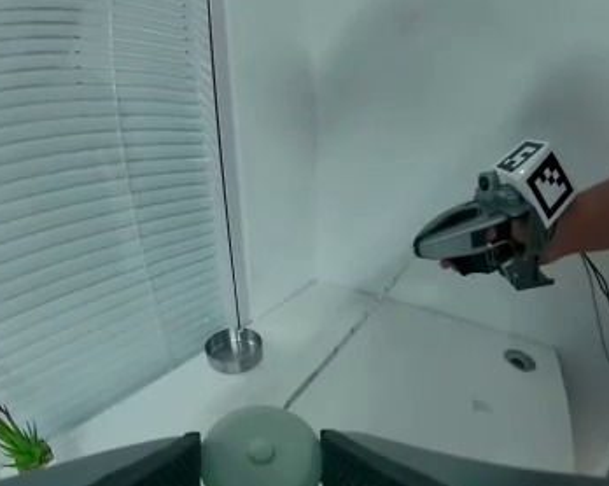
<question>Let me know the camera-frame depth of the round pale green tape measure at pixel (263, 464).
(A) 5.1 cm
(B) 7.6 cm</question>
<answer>B</answer>
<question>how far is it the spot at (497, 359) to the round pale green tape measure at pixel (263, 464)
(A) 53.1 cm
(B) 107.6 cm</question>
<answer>A</answer>
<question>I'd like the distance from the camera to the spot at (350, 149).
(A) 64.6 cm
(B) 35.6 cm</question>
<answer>A</answer>
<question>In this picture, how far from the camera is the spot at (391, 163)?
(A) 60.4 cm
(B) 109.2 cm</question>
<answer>A</answer>
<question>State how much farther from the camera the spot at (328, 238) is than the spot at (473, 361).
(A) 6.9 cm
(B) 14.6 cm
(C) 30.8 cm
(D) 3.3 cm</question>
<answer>C</answer>
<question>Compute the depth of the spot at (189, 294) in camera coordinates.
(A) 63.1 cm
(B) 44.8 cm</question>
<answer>B</answer>
